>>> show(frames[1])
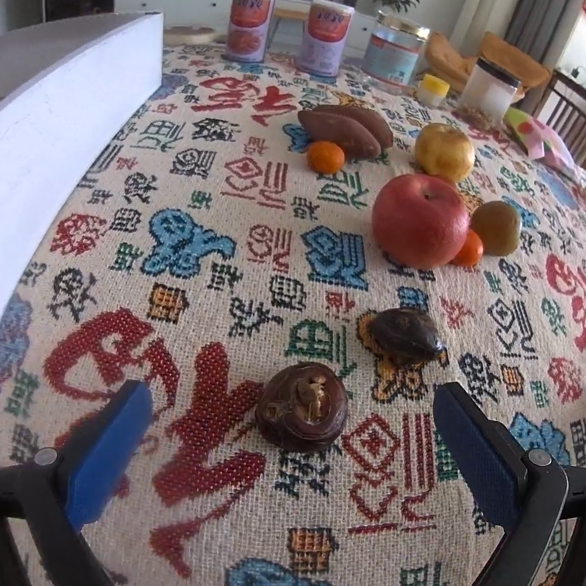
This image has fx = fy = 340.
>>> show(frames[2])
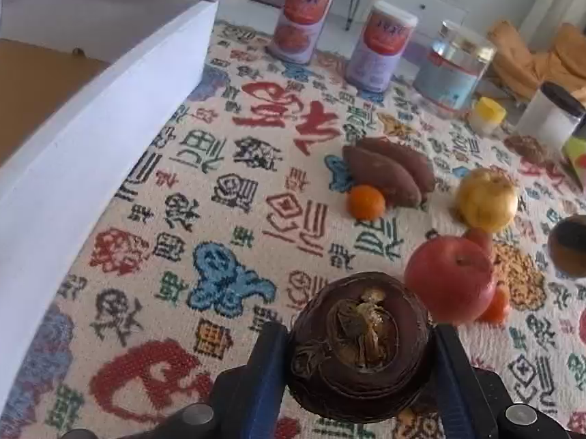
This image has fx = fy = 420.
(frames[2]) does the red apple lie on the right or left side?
right

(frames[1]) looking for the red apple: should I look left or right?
right

